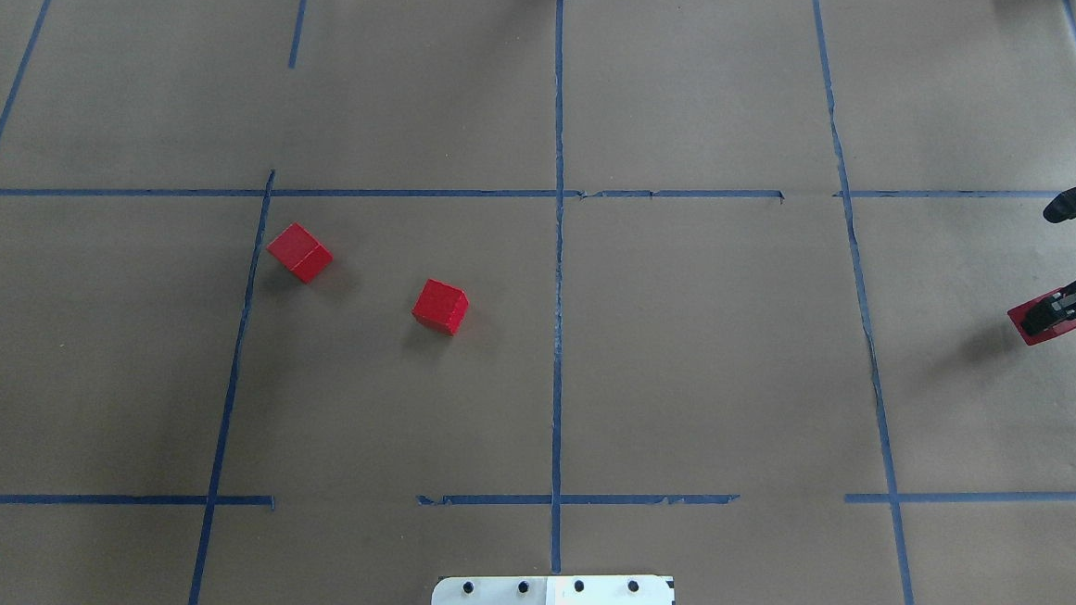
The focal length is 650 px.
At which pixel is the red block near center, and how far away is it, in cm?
(440, 306), 78.6 cm
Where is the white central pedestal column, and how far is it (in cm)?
(474, 589), 70.9 cm
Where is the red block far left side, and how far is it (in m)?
(307, 258), 0.816 m
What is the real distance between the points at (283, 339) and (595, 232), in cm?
42.5
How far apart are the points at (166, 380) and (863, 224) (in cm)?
92.6
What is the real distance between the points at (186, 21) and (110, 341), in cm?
50.2
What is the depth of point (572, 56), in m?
0.98
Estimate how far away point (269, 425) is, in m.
0.79
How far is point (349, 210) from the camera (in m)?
0.89
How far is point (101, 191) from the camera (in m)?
0.90
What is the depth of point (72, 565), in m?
0.73
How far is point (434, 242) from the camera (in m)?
0.87
